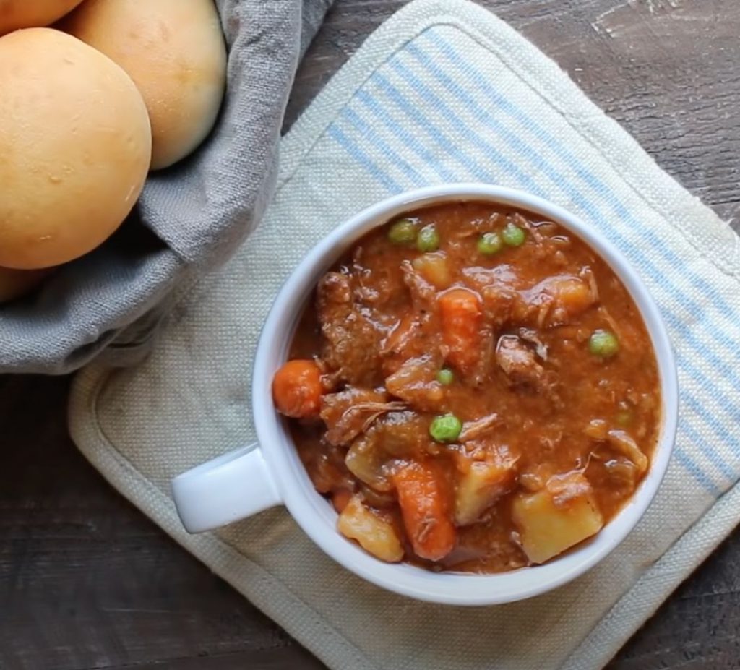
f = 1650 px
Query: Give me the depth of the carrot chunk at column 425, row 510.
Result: Its depth is about 0.455 m.
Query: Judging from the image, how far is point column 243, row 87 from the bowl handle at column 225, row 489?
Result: About 0.112 m.
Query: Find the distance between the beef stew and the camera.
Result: It's 0.460 m away.
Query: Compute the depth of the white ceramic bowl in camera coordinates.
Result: I'd say 0.469 m.
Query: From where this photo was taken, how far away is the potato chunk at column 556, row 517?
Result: Estimated at 0.458 m.
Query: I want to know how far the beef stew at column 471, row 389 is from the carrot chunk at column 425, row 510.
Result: I get 0.036 m.
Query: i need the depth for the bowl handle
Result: I'd say 0.463 m.
